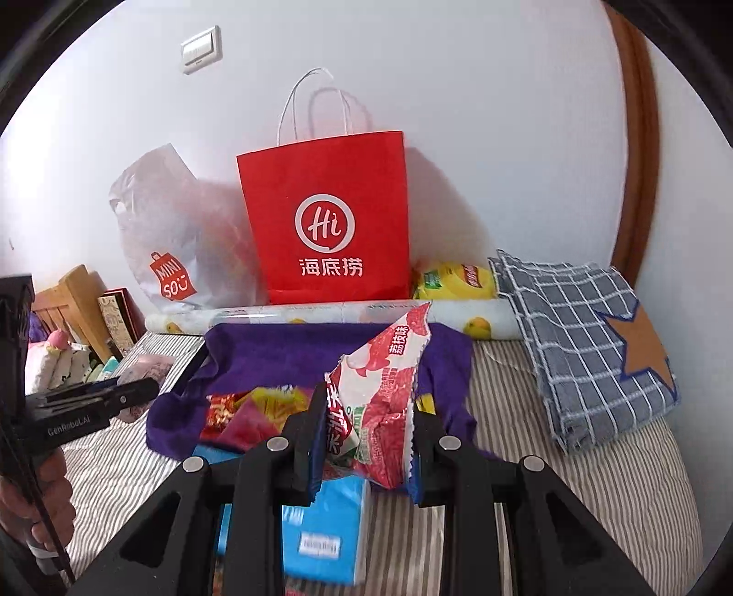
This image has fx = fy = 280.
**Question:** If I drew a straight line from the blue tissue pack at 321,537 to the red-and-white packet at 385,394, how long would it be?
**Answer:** roughly 12.7 centimetres

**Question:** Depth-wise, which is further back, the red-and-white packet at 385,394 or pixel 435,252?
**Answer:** pixel 435,252

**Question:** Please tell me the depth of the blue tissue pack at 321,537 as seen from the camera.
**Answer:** roughly 13.9 centimetres

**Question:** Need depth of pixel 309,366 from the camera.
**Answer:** roughly 35.7 centimetres

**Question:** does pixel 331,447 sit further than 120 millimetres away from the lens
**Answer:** nope

